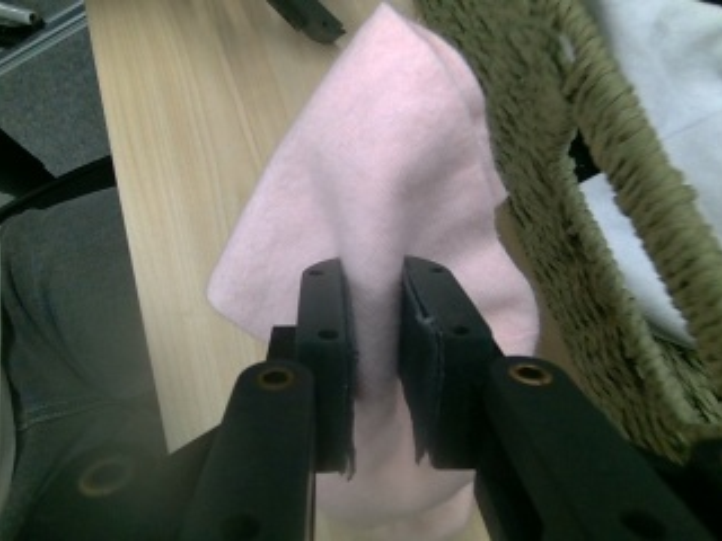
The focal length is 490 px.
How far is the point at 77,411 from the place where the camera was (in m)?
0.34

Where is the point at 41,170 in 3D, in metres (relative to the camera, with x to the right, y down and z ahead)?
(-0.355, -0.112, 0.519)

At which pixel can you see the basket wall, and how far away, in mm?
(644, 226), 110 mm

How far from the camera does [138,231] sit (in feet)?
0.86

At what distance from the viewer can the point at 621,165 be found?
11.2cm

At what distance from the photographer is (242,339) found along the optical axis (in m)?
0.24

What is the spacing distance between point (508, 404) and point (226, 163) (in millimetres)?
232

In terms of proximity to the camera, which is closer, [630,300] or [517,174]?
[630,300]

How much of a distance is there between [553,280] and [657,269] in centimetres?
8.5

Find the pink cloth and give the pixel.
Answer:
[393, 170]

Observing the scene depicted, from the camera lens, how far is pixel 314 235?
0.322ft

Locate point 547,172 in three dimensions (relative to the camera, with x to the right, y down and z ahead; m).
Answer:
(0.059, -0.031, 0.161)

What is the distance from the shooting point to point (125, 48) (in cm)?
29.8

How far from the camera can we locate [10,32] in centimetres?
120.8

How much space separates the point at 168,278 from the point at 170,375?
0.05 m

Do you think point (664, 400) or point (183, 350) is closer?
point (664, 400)

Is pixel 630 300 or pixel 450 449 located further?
pixel 630 300

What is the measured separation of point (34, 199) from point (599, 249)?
534mm

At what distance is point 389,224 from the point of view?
3.62 inches
